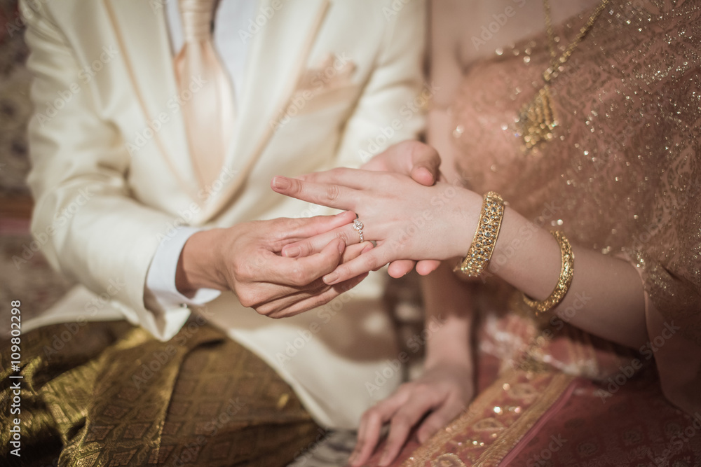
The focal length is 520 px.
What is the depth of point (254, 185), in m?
0.51
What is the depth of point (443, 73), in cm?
55.6
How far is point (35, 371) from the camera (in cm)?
43.2
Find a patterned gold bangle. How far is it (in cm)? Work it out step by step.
Position in the image: (484, 236)
Opposite edges: (470, 276), (498, 194)
Size in pixels = sqrt((498 - 470)^2 + (276 - 194)^2) = 87 px
Physical size: about 6.5 cm
Distance from the camera = focal length * physical size / size in pixels = 520 * 6.5 / 87 = 38.9 cm
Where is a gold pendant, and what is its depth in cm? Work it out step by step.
Position in the image: (536, 120)
Opposite edges: (527, 150), (546, 84)
Size in pixels = sqrt((546 - 527)^2 + (150 - 84)^2) = 69 px
Physical size: about 6.2 cm
Distance from the camera = focal length * physical size / size in pixels = 520 * 6.2 / 69 = 46.7 cm
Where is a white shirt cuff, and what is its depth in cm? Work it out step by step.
Position in the image: (167, 274)
Opposite edges: (168, 235), (178, 306)
Size in pixels = sqrt((178 - 168)^2 + (306 - 235)^2) = 72 px
Physical size: about 6.2 cm
Distance from the camera = focal length * physical size / size in pixels = 520 * 6.2 / 72 = 44.8 cm
